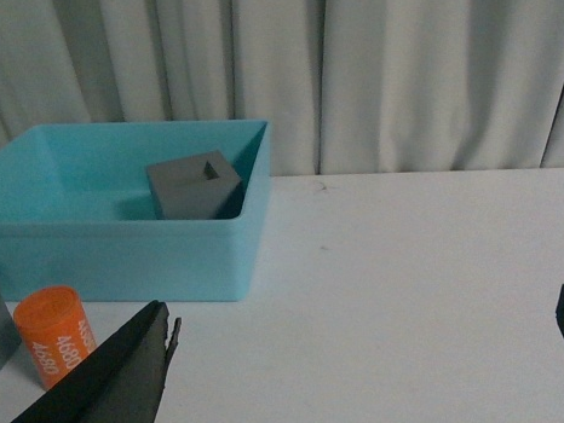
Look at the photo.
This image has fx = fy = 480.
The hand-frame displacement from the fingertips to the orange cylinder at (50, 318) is 19.9 cm left, 18.9 cm down and 18.8 cm forward.
